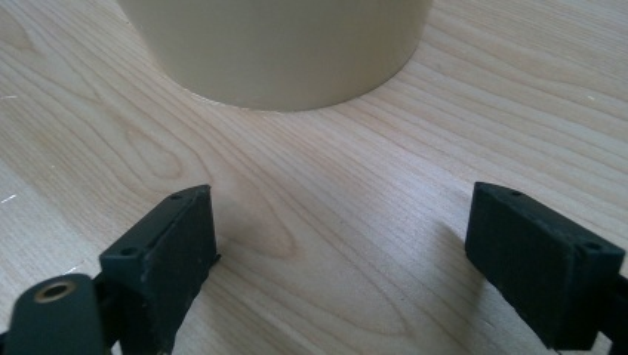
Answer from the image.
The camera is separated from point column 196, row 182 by 11.3cm.
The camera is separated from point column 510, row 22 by 15.6cm.
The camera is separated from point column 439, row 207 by 10.8cm.
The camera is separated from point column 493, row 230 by 7.8cm.
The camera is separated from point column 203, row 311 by 9.3cm.
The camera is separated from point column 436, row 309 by 9.3cm.
